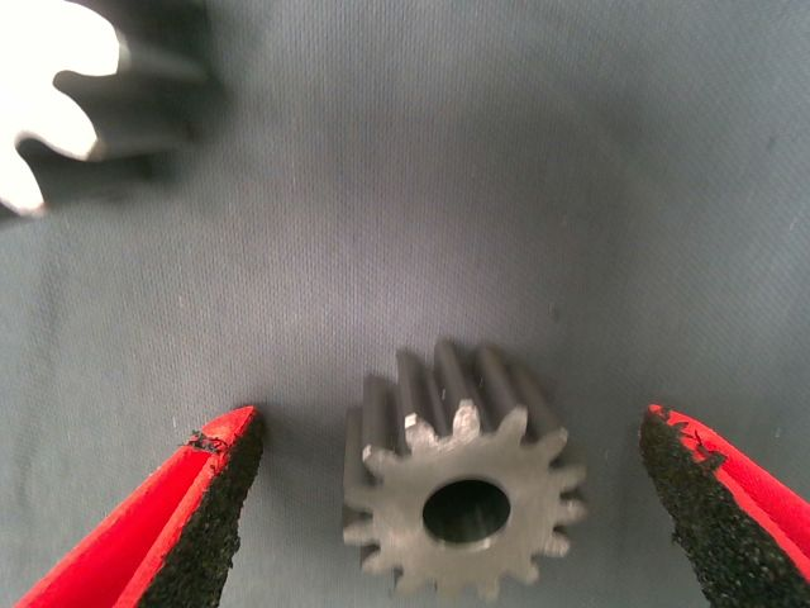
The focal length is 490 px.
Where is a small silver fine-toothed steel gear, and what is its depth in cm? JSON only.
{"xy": [418, 471], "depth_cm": 7.8}
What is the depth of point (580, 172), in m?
0.087
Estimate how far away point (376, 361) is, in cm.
9.6
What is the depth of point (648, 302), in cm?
9.6
